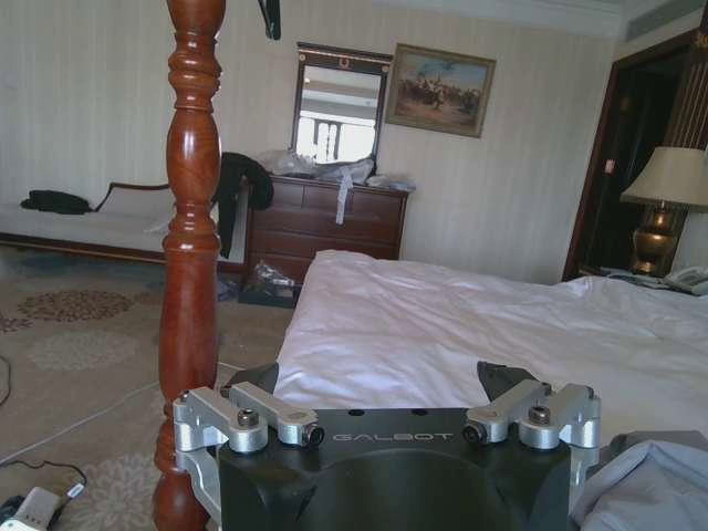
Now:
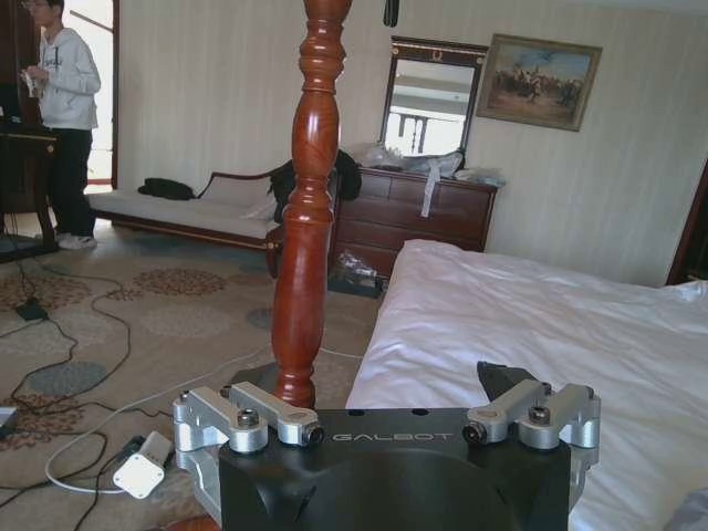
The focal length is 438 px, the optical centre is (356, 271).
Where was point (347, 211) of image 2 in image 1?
[260, 221]
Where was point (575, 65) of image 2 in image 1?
[473, 76]
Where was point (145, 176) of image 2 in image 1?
[30, 188]
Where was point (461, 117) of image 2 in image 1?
[373, 123]
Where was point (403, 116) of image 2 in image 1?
[316, 121]
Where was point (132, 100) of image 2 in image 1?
[8, 102]
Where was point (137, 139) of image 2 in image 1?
[18, 147]
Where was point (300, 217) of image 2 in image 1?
[181, 246]
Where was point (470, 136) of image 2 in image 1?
[381, 142]
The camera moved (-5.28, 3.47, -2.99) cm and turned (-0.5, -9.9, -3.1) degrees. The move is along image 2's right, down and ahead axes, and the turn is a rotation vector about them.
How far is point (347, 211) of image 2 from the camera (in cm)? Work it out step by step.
Match in image 1: (260, 221)
Lens distortion: small
Corrected for the turn = (260, 221) rotated by (0.5, 9.9, 3.1) degrees = (340, 215)
Shift in x = 340 - 347 = -7 px, too small to triangulate
Depth by eye ~ 334.4 cm
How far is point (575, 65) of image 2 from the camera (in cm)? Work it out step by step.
Match in image 1: (473, 76)
Lens distortion: small
Corrected for the turn = (473, 76) rotated by (0.5, 9.9, 3.1) degrees = (571, 67)
Shift in x = 571 - 575 = -4 px, too small to triangulate
Depth by eye ~ 332.5 cm
